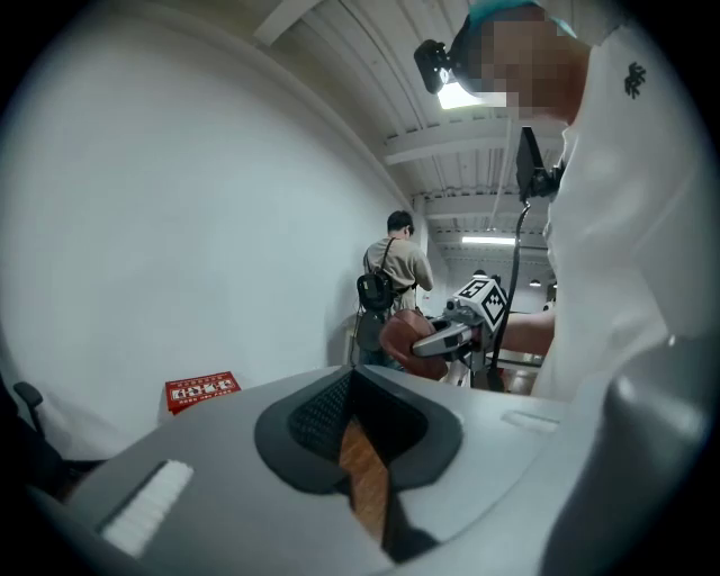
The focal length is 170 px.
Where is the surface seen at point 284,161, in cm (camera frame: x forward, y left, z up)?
(87.6, 48.5, 80.0)

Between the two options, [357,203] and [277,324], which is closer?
[277,324]

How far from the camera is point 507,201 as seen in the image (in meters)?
2.099

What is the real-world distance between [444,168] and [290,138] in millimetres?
2178

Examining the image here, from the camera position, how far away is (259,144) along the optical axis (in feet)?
2.374

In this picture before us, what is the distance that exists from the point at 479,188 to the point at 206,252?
343.4 cm

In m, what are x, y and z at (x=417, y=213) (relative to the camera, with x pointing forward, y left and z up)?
(2.769, -1.007, 1.312)

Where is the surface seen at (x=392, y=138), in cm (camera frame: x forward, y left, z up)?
(168.4, -38.6, 183.8)

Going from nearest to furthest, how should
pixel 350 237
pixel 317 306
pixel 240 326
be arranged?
pixel 240 326, pixel 317 306, pixel 350 237

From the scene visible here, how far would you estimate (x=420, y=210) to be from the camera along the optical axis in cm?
274.3

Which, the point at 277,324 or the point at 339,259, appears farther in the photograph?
the point at 339,259

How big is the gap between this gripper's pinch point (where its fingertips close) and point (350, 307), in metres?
1.445

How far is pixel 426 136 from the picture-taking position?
4.810ft

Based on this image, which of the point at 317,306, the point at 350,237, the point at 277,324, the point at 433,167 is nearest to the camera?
the point at 277,324

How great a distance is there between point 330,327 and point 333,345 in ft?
0.559

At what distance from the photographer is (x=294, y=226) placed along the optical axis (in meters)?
1.006

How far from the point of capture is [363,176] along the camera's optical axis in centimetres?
159.3

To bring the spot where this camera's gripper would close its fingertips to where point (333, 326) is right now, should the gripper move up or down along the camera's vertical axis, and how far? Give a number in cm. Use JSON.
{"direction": "down", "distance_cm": 27.1}

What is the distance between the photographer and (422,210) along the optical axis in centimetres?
275.7

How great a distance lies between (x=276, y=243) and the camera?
0.915m

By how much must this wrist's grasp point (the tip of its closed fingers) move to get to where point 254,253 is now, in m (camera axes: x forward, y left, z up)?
(0.704, 0.574, 0.234)

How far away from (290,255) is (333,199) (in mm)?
618

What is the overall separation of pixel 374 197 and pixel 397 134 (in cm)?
93.2

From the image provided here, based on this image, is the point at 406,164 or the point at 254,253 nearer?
the point at 254,253

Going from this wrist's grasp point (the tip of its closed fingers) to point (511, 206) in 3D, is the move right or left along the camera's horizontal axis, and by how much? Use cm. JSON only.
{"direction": "right", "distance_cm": 245.7}

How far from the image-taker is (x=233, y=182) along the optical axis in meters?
0.667

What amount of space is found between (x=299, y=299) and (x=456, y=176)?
2773mm
